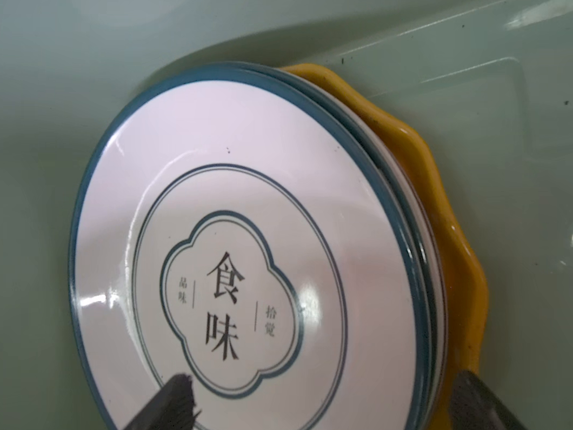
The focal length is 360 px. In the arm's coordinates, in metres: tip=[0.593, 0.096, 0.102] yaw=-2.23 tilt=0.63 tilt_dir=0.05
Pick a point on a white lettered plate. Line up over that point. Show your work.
White lettered plate: at (245, 269)
Going straight down, the gripper lands at: (360, 339)
Error right in the image ≈ -0.053 m
Error up in the image ≈ 0.017 m
Image right, in the arm's axes = (cos(yaw), sin(yaw)) = (cos(-2.23), sin(-2.23)) = (-0.612, -0.790)
Image up, in the arm's axes = (-sin(yaw), cos(yaw)) = (0.790, -0.612)
Move = error right × image right + error up × image up = -0.053 × (-0.612, -0.790) + 0.017 × (0.790, -0.612) = (0.046, 0.031) m
New position = tip + move = (0.593, 0.096) + (0.046, 0.031) = (0.639, 0.127) m
Distance to move = √(0.046² + 0.031²) = 0.055 m
Lined up to begin with (within 0.02 m)? 0.055 ≥ 0.02, so no
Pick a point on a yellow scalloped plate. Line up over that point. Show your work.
Yellow scalloped plate: at (464, 280)
Going straight down, the gripper lands at: (360, 339)
Error right in the image ≈ 0.032 m
Error up in the image ≈ 0.019 m
Image right, in the arm's axes = (cos(yaw), sin(yaw)) = (cos(-2.23), sin(-2.23)) = (-0.612, -0.790)
Image up, in the arm's axes = (-sin(yaw), cos(yaw)) = (0.790, -0.612)
Move = error right × image right + error up × image up = 0.032 × (-0.612, -0.790) + 0.019 × (0.790, -0.612) = (-0.005, -0.037) m
New position = tip + move = (0.593, 0.096) + (-0.005, -0.037) = (0.588, 0.059) m
Distance to move = √((-0.005)² + (-0.037)²) = 0.037 m
Lined up to begin with (within 0.02 m)? 0.037 ≥ 0.02, so no
